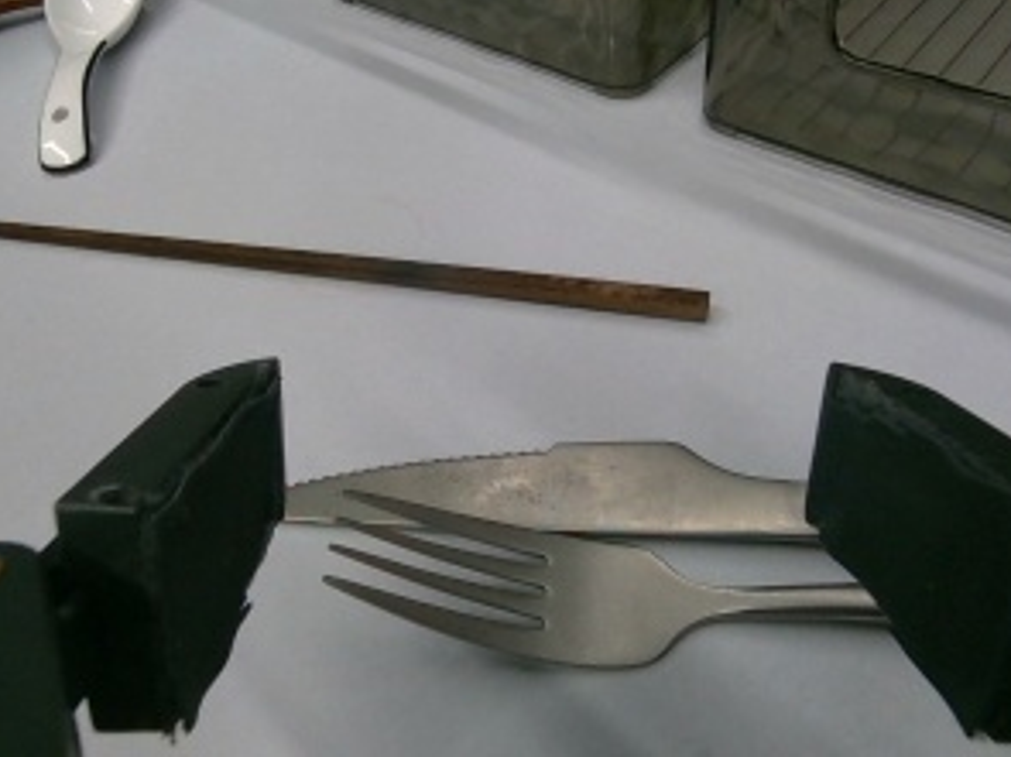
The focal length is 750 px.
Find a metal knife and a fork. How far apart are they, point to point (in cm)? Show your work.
Metal knife: pixel (632, 491), depth ~ 14.6 cm
Fork: pixel (601, 604), depth ~ 13.2 cm
Gap across the image ~ 1.9 cm
Depth gap = 14.6 - 13.2 = 1.4 cm
Distance = sqrt(gap across the image**2 + depth gap**2) = sqrt(1.9**2 + 1.4**2) = 2.4 cm
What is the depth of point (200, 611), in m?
0.070
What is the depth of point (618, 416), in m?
0.158
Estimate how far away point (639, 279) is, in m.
0.182
